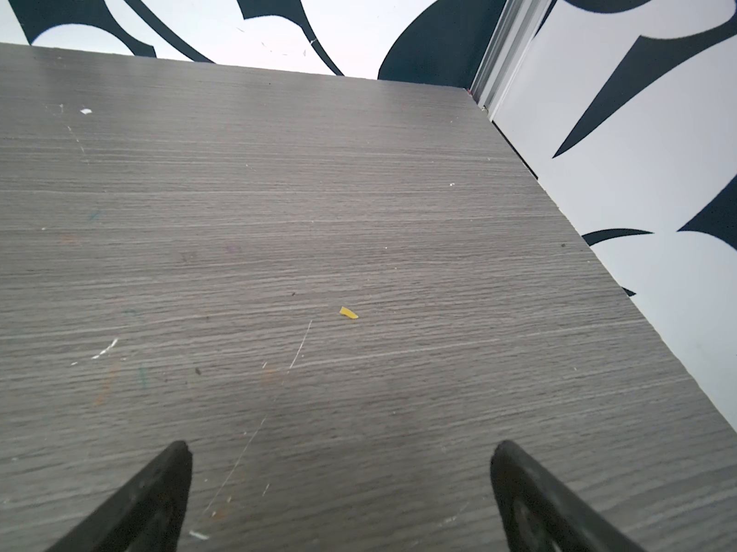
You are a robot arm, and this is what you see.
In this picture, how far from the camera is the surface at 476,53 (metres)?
0.429 m

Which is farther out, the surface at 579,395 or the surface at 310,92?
the surface at 310,92

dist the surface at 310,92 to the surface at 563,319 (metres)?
0.315 m

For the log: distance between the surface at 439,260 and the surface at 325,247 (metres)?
0.082 m

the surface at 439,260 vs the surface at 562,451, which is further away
the surface at 439,260

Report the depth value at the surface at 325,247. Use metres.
0.209 m

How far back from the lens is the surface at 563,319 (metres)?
0.219 m

